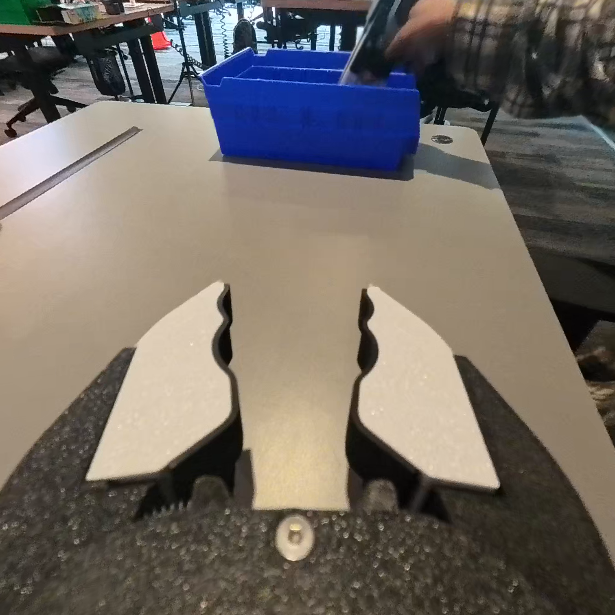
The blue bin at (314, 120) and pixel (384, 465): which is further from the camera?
The farther one is the blue bin at (314, 120).

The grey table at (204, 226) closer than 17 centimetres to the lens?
nope

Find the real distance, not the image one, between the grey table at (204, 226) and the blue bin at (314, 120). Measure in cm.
It's about 21.1 centimetres.

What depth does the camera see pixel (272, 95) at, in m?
Maybe 0.422 metres.

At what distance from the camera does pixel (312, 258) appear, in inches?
It's roughly 13.1 inches from the lens.

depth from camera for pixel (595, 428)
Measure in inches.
Roughly 8.5 inches from the viewpoint.

